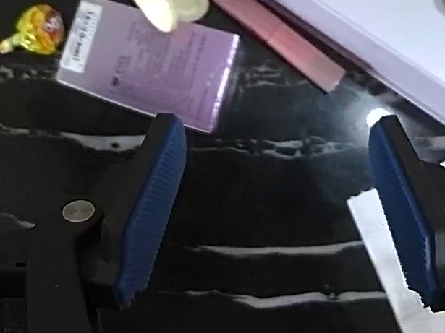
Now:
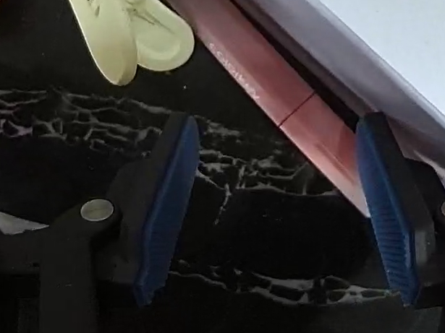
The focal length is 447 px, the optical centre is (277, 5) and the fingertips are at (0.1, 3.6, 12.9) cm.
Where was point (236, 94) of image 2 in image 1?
[238, 29]
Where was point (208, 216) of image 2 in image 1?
[229, 108]
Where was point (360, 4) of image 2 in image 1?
out of view
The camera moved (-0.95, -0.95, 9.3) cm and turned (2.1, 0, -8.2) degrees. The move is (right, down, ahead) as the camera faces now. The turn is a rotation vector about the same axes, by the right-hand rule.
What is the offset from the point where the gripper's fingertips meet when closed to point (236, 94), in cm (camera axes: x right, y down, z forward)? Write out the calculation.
Match in image 1: (238, 29)
Lens distortion: small
Corrected for the turn = (238, 29) rotated by (-2.1, 0, 8.2) degrees = (234, 40)
Parallax in y = 40 - 94 = -54 px
Pixels from centre = 40 - 5 = 35 px
Depth = (focal length · move down - pixels from centre · move ahead) / parallax = (447 · (-0.95) - 35 · 9.3) / (-54) = (-424.65 - 325.5) / (-54) = -750.15 / (-54) = 13.9 cm
Right of the camera = (x - centre x) · depth / focal length = (236 - 277) · 13.9 / 447 = -1.3 cm
Down from the camera = (y - centre y) · depth / focal length = (94 - 5) · 13.9 / 447 = 2.8 cm
Offset = (right, down, depth) - fingertips = (-1.3, 2.8, 13.9) - (0.1, 3.6, 12.9) = (-1.4, -0.8, 1.0) cm
Would closing now pinch that exact spot? maybe
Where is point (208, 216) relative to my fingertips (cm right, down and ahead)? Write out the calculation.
Match in image 1: (229, 108)
Lens distortion: too large to triangulate
Estimated depth ≈ 12.9 cm
Right of the camera ≈ -2.2 cm
Down from the camera ≈ 6.7 cm
Offset = (right, down, depth) - fingertips = (-2.2, 6.7, 12.9) - (0.1, 3.6, 12.9) = (-2.3, 3.1, 0.0) cm
Would closing now pinch that exact spot? no
